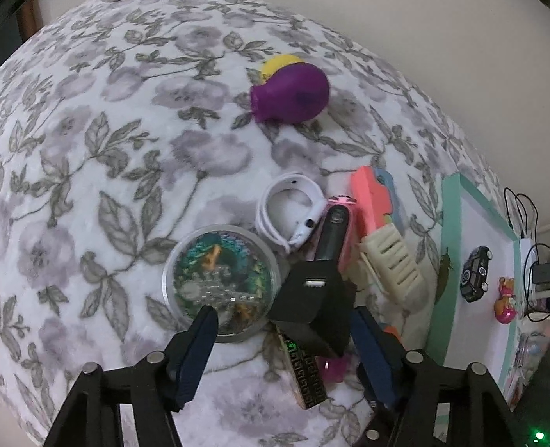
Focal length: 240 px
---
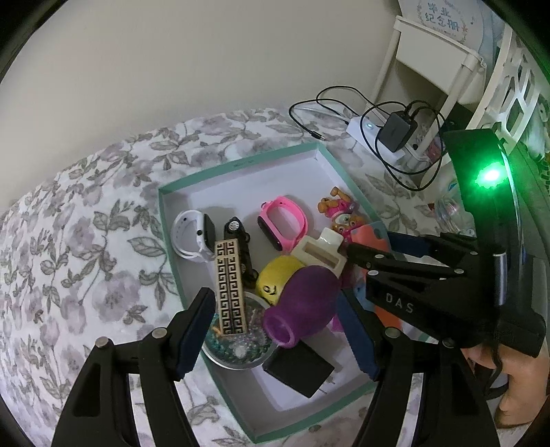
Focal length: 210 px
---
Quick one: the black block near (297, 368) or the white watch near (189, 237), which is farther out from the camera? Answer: The white watch is the more distant one.
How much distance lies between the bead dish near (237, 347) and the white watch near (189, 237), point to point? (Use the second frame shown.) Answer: I get 13.2 cm.
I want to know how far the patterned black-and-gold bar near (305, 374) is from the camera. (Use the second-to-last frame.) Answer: The depth is 13.8 cm.
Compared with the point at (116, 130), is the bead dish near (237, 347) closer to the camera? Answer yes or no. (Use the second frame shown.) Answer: Yes.
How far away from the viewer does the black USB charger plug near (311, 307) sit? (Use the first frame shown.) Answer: Roughly 10.9 cm from the viewpoint.
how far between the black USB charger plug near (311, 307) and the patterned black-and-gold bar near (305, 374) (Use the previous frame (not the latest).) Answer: Somewhere around 6.8 cm.
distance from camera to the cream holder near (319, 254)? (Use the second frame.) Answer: Roughly 20.1 cm.
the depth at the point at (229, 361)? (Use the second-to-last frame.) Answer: Somewhere near 14.2 cm.
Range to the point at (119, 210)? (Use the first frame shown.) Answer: That's 15.1 cm.
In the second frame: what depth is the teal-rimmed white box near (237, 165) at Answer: The teal-rimmed white box near (237, 165) sits about 25.5 cm away.
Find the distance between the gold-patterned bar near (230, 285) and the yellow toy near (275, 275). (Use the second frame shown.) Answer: It's about 3.9 cm.
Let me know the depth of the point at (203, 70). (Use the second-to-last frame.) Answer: Close to 20.8 cm.
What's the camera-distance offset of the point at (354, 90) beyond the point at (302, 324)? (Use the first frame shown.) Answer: The gap is 15.0 cm.
